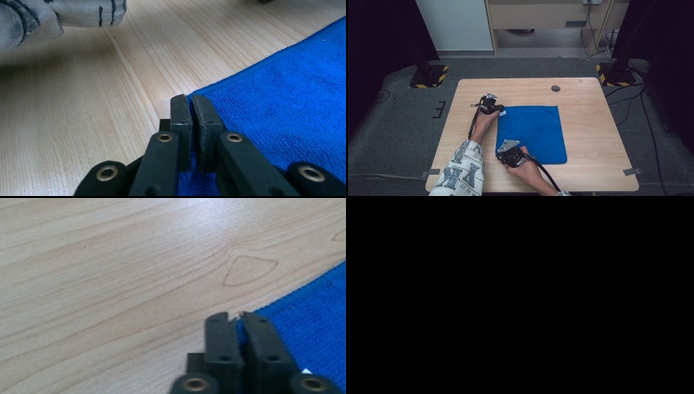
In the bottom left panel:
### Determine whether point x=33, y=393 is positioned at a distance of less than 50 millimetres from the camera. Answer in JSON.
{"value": false}

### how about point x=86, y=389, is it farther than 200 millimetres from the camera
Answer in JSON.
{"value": false}

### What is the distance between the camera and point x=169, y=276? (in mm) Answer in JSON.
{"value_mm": 133}

